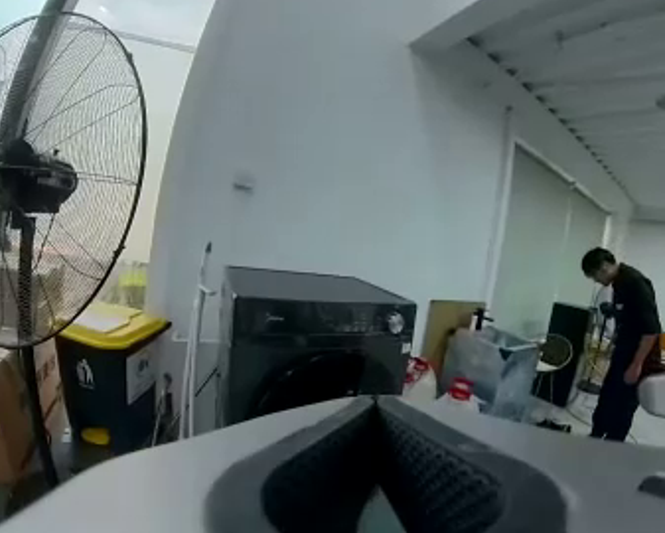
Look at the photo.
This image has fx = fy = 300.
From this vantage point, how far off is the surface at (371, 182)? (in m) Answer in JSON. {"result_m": 1.69}
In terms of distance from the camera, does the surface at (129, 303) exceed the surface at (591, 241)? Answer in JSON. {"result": false}
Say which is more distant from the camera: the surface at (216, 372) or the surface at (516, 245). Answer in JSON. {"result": "surface at (516, 245)"}
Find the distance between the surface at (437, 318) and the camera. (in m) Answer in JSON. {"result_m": 2.02}
